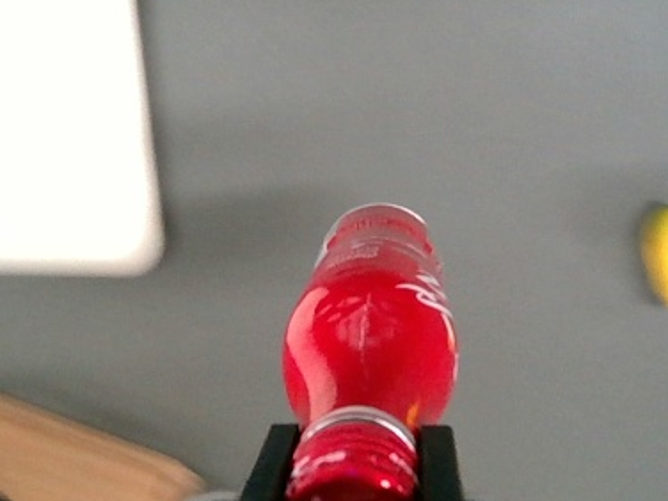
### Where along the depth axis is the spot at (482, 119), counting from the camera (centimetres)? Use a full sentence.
The range from the camera to the spot at (482, 119) is 46.3 centimetres.

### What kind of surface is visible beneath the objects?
A plain, flat grey surface

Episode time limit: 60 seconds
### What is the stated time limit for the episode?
60 seconds

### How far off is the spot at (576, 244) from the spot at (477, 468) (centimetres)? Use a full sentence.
The Euclidean distance from the spot at (477, 468) to the spot at (576, 244) measures 21.7 centimetres.

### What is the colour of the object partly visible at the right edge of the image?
Yellow

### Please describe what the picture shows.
A black gripper holds a red bottle by its cap above a grey surface, with a white object, a brown object and a yellow object partly visible near the edges.

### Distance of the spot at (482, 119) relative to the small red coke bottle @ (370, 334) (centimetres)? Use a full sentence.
The estimated distance from the spot at (482, 119) to the small red coke bottle @ (370, 334) is 33.2 centimetres.

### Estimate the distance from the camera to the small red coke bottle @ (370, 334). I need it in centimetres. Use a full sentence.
The small red coke bottle @ (370, 334) lies at roughly 16.4 centimetres from the camera.

